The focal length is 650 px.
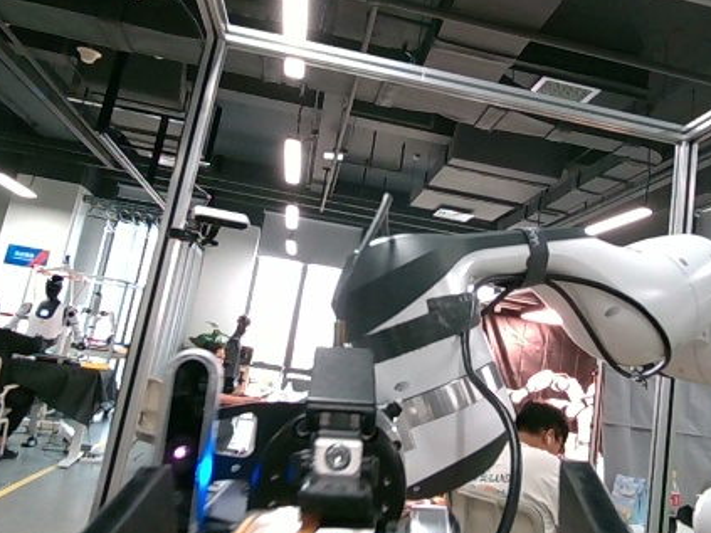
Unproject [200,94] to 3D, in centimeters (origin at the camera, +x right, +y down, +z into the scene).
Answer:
(-32.6, -36.5, 139.4)

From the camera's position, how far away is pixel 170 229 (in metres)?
1.349

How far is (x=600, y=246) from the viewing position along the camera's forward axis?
55.6 centimetres

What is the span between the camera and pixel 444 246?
1.592ft

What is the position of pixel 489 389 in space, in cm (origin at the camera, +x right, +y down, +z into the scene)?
(8.9, 8.1, 43.0)

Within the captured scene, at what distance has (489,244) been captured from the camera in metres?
0.513

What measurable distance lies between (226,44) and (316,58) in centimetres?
20.4

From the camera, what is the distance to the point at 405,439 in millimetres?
420

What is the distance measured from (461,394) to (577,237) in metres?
0.207

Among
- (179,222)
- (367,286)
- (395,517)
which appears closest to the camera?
(395,517)

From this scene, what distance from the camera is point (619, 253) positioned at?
0.559 m

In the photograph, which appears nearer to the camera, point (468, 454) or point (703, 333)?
point (468, 454)

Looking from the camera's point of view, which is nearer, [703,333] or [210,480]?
[210,480]

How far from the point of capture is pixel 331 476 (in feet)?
0.803

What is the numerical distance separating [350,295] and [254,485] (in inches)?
8.06

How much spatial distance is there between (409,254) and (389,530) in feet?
0.857

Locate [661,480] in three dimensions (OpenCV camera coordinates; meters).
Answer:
(0.720, 0.503, 1.497)

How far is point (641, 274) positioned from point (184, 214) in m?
1.019

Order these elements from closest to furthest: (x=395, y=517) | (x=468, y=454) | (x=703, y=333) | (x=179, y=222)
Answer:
(x=395, y=517) < (x=468, y=454) < (x=703, y=333) < (x=179, y=222)

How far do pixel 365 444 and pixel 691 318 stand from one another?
408 mm

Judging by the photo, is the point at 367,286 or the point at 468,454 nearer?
the point at 468,454

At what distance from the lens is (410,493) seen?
1.343 feet

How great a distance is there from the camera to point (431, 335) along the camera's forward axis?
0.443 m
